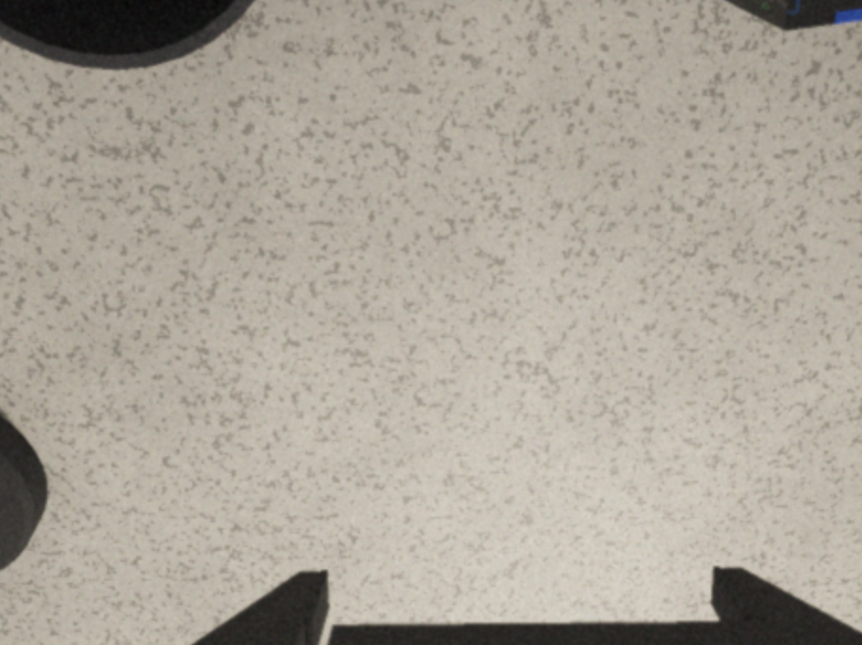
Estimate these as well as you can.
How far ahead, along the approach direction, is pixel (x=491, y=61) from the gripper fingers?
a. 89 millimetres
b. 172 millimetres
c. 332 millimetres
d. 642 millimetres
b
Is it an upward or downward move in the gripper's image to point at pixel (x=491, y=61)?
a. up
b. down
a
